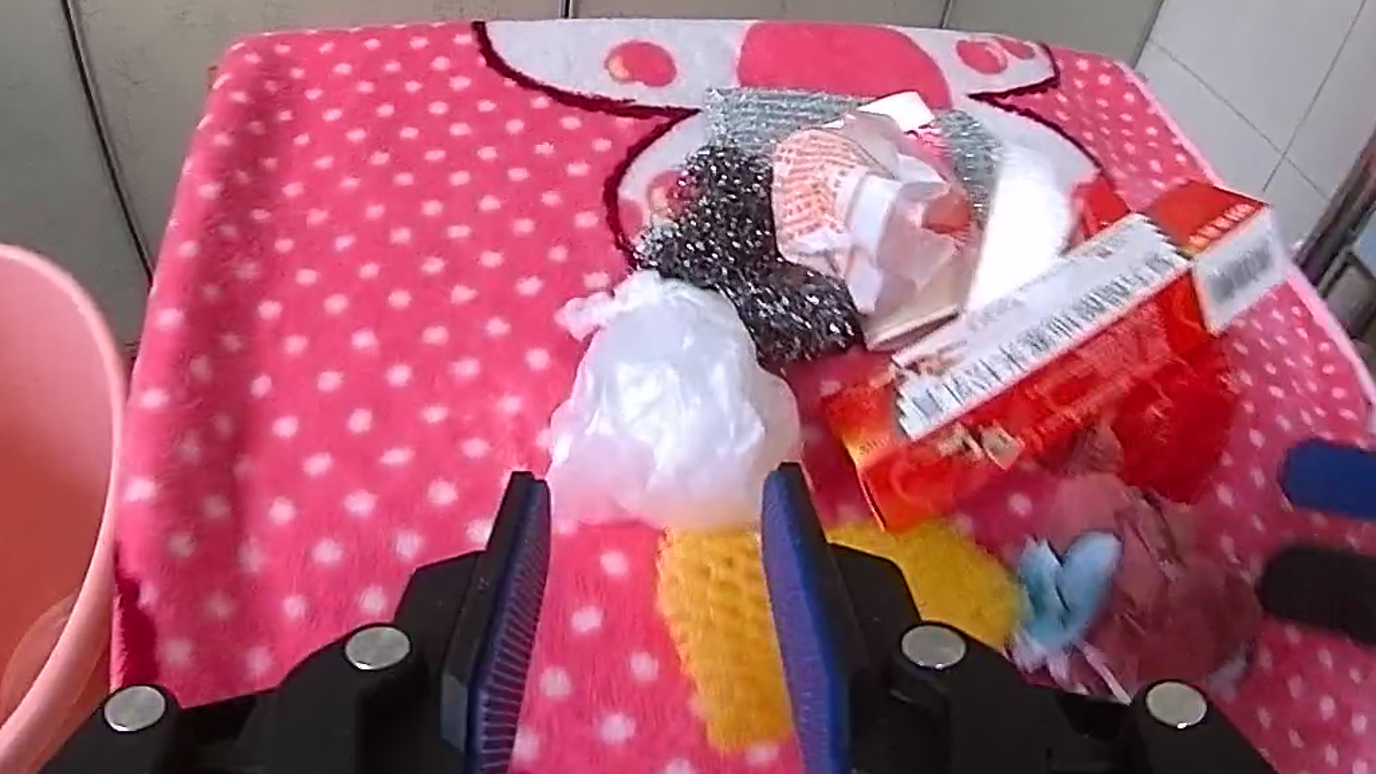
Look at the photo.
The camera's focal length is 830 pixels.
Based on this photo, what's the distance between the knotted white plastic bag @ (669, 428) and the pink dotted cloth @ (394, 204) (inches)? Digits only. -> 5.8
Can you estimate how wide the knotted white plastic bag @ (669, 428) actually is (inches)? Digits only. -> 2.0
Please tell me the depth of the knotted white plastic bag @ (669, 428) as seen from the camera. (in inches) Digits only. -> 6.6
